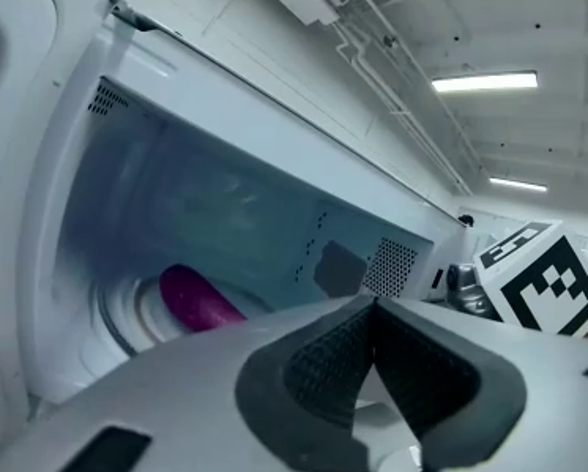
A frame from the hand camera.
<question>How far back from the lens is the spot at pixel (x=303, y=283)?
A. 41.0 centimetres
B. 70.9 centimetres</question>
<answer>A</answer>
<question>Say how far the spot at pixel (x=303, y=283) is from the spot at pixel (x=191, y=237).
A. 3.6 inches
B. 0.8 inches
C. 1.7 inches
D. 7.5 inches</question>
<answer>D</answer>
